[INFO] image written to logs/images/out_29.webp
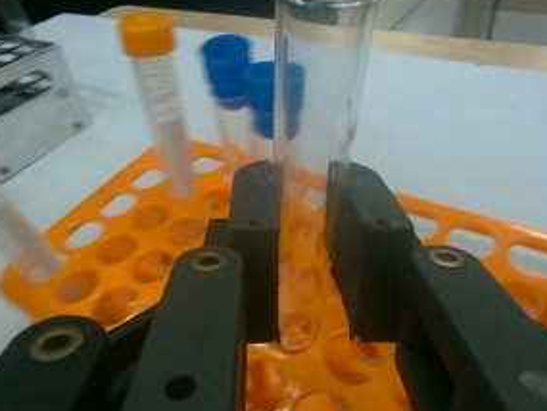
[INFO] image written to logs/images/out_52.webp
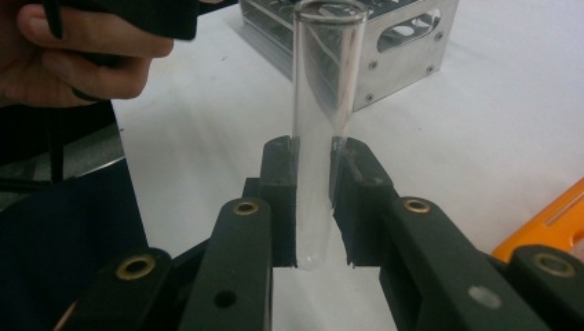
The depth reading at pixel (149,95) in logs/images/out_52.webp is 31 cm.
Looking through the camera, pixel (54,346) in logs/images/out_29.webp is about 6 cm away.
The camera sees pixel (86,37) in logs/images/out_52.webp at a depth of 15 cm.
